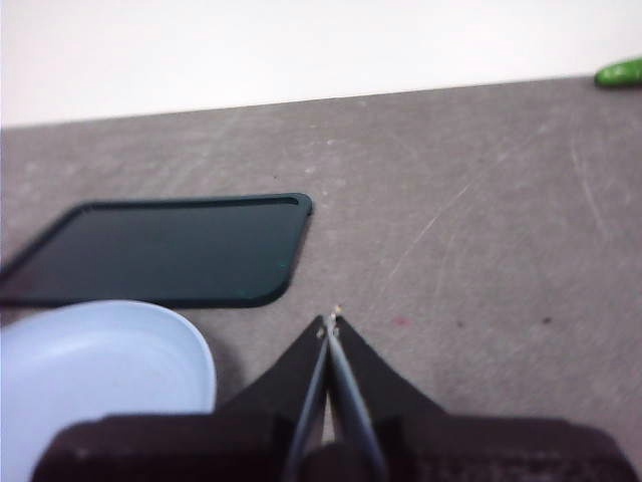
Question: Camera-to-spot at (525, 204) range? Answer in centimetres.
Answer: 39.9 centimeters.

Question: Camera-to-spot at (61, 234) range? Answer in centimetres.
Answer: 44.7 centimeters.

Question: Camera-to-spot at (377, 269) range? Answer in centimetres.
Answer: 34.8 centimeters.

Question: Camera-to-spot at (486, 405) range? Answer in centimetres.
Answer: 24.0 centimeters.

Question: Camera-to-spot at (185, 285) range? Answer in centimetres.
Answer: 35.4 centimeters.

